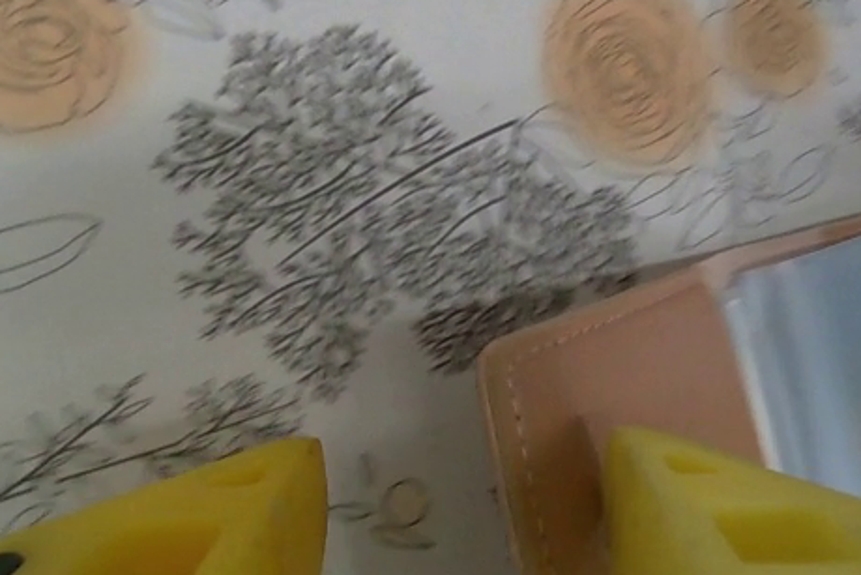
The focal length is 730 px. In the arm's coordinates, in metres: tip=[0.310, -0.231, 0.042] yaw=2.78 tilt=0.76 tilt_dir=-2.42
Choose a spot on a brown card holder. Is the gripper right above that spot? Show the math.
Brown card holder: at (642, 358)
Where the gripper would land: (398, 445)
Offset right in the picture ≈ 0.042 m
Offset up in the picture ≈ 0.013 m
Picture right, in the arm's axes = (cos(yaw), sin(yaw)) = (cos(2.78), sin(2.78)) = (-0.935, 0.354)
Picture up, in the arm's axes = (-sin(yaw), cos(yaw)) = (-0.354, -0.935)
Move = offset right × picture right + offset up × picture up = 0.042 × (-0.935, 0.354) + 0.013 × (-0.354, -0.935) = (-0.044, 0.003) m
Goal = tip + move = (0.310, -0.231) + (-0.044, 0.003) = (0.266, -0.228) m
Distance to move = √((-0.044)² + 0.003²) = 0.044 m
Lined up (within 0.02 m)? 0.044 ≥ 0.02, so no
